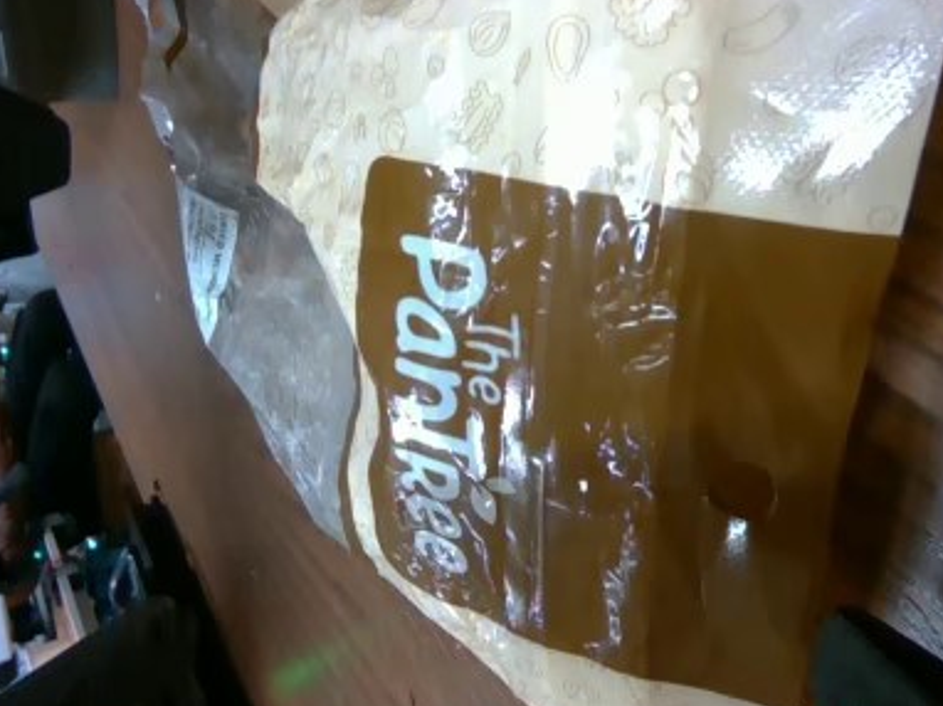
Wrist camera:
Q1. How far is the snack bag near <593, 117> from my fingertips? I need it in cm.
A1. Close to 6.3 centimetres.

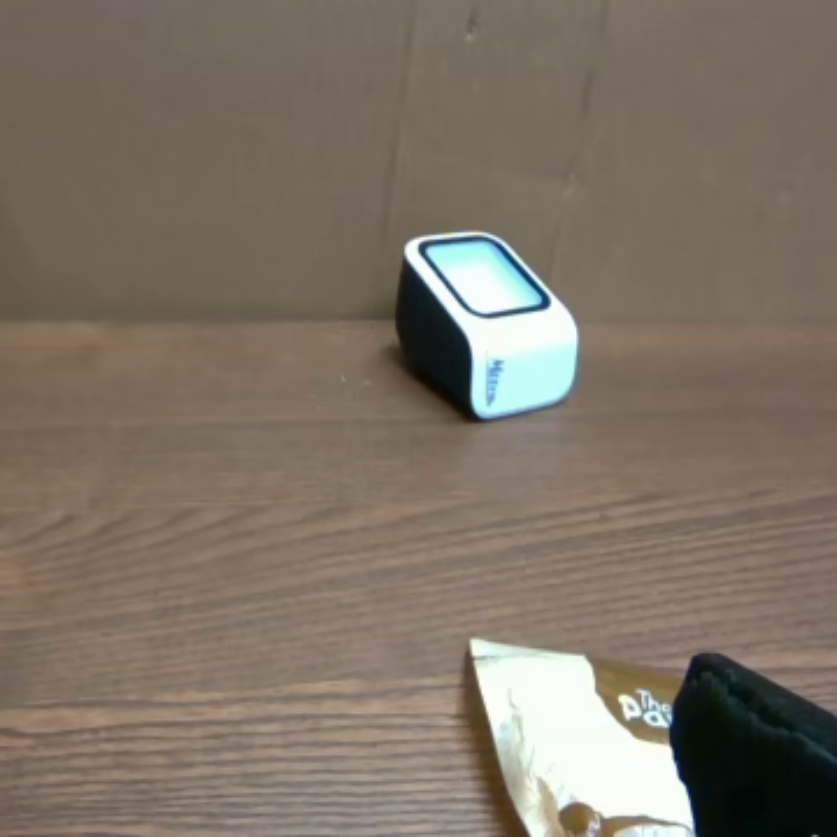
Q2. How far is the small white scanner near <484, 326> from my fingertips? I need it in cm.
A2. Close to 40.7 centimetres.

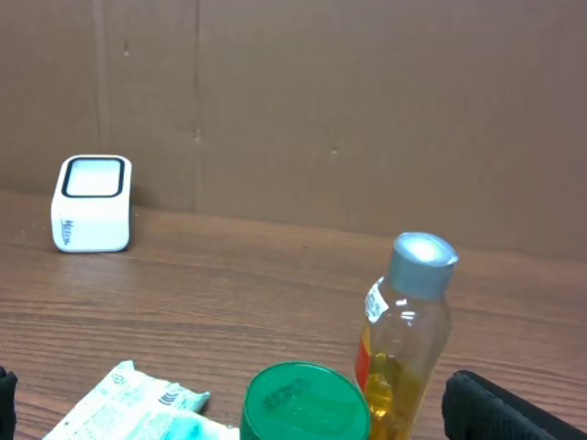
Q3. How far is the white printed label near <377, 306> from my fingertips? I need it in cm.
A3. Close to 15.3 centimetres.

